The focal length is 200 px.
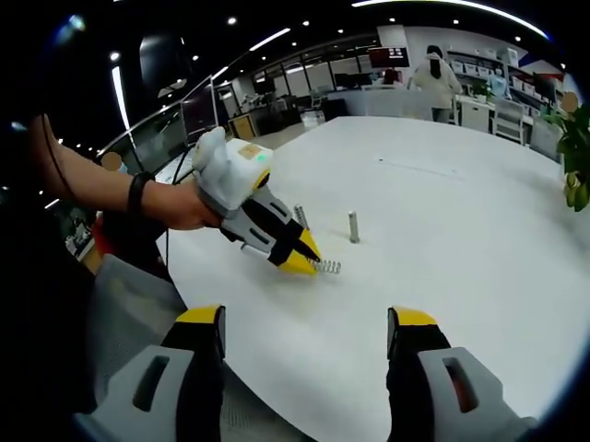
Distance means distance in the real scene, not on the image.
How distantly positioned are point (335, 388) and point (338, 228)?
0.845 ft

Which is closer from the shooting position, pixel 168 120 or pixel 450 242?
pixel 450 242

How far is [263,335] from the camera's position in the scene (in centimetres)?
22.7

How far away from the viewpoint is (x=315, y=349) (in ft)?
0.65

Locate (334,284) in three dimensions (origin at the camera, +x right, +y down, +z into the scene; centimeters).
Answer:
(4.5, 8.4, 26.3)

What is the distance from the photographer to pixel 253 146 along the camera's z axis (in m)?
0.17

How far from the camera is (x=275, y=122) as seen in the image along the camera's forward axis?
15.069ft

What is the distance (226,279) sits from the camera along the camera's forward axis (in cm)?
32.0

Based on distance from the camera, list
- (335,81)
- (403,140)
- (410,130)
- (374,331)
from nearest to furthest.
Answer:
(374,331)
(403,140)
(410,130)
(335,81)

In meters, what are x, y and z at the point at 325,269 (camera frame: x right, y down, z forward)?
(0.035, 0.066, 0.286)

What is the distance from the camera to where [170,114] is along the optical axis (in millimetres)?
4214

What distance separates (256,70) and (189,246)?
6363 millimetres

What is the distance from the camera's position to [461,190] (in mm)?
329

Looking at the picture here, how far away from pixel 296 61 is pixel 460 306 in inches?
251.93

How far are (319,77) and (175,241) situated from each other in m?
5.92

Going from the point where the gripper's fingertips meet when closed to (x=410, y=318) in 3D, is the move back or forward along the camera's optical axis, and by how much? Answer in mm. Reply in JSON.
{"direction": "back", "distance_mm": 56}

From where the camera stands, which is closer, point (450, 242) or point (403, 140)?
point (450, 242)

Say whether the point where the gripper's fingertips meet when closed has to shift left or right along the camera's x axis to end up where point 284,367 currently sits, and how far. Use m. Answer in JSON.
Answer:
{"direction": "left", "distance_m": 0.026}

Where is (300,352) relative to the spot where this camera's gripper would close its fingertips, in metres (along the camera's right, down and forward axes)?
(-0.007, 0.092, 0.075)

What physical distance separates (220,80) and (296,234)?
6.69m

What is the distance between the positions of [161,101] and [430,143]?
660.8 centimetres

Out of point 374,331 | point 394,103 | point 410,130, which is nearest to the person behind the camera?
point 374,331

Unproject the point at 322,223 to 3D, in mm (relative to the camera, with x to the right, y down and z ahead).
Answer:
(38, -3, 370)

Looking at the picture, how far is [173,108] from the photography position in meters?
4.22

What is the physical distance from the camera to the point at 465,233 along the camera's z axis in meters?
0.25

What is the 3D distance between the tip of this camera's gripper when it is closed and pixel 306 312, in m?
0.13

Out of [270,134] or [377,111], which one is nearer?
[377,111]
